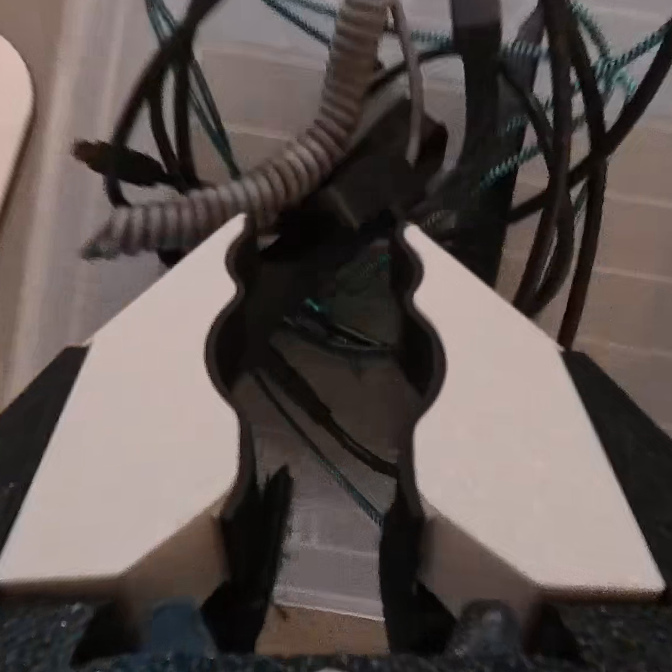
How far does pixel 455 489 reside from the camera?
7.5 centimetres

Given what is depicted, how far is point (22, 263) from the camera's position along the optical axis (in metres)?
0.277

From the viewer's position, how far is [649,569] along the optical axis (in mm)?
68

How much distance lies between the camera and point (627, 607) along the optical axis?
0.065 meters

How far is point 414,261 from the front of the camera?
0.384 feet
